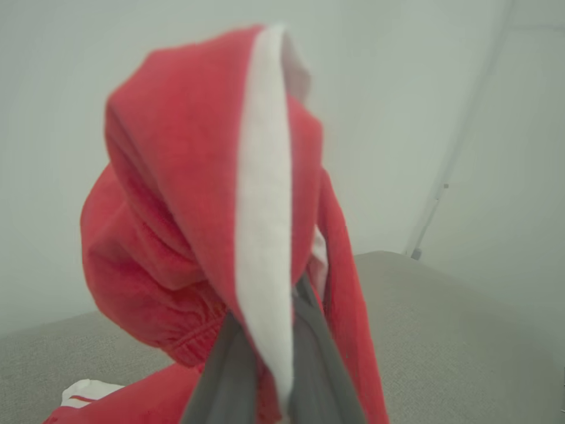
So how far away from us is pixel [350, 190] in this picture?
83.2 cm.
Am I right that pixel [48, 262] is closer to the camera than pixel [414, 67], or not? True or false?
True.
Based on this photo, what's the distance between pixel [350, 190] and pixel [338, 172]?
9.2 cm.
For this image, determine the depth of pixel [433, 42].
75.6 cm.
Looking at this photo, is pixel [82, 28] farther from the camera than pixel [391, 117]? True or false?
False.
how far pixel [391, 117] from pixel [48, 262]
84.6 cm.
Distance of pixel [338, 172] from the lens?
76.4 cm.
